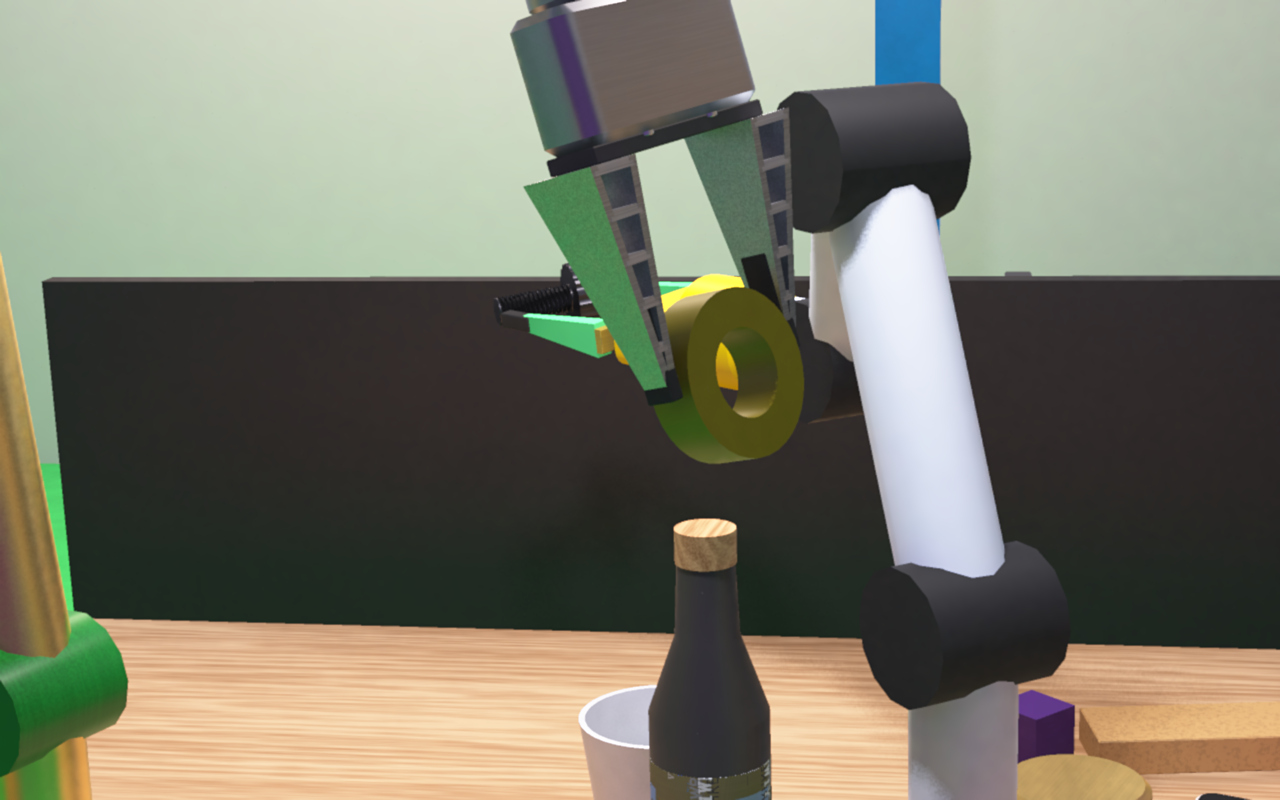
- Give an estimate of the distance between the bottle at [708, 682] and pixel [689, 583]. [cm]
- 4.8 cm.
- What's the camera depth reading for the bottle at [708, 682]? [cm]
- 98.6 cm.
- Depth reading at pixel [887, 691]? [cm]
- 104.0 cm.
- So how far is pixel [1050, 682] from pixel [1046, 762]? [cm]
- 22.2 cm.
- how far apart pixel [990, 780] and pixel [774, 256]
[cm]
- 40.3 cm.
